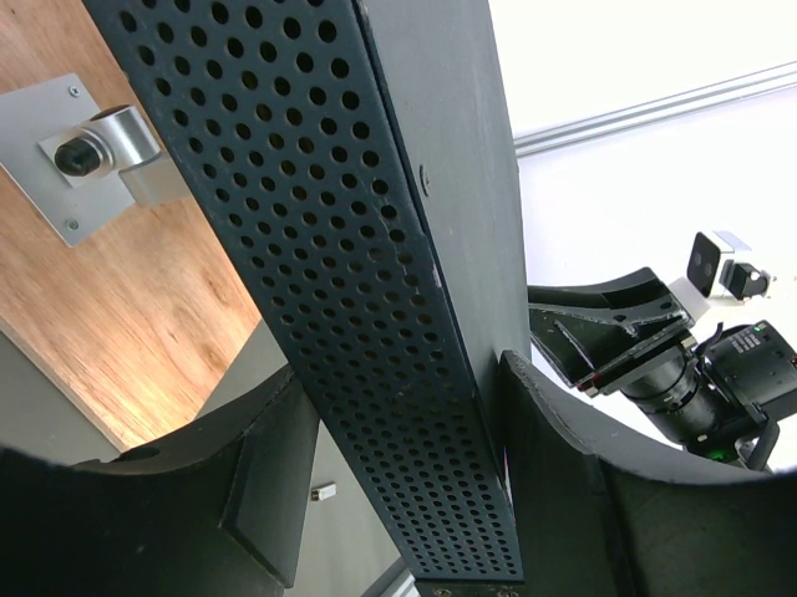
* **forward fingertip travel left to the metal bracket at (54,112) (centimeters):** 24.3
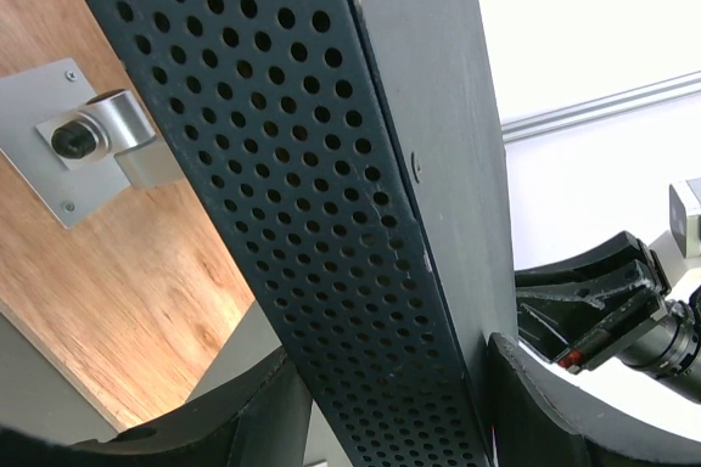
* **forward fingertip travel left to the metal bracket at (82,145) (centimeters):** 19.2
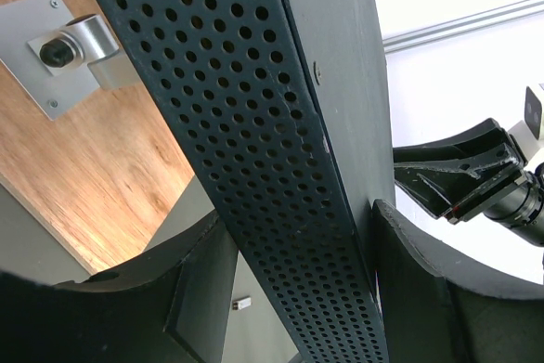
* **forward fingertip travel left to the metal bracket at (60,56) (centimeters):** 19.1
